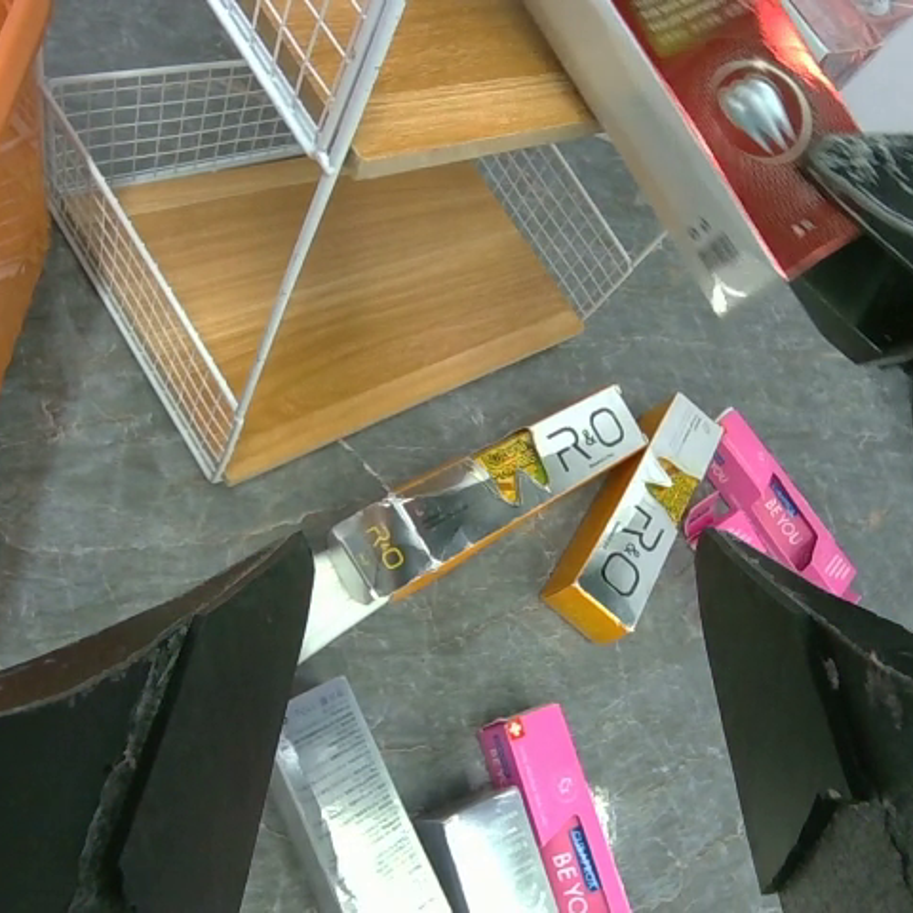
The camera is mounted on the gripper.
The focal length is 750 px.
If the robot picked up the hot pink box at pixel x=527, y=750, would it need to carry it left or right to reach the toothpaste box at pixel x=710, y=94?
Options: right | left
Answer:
right
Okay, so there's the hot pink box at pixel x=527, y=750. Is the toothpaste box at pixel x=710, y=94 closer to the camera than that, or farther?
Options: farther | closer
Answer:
closer
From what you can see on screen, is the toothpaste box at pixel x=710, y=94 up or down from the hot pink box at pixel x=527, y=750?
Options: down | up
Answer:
up
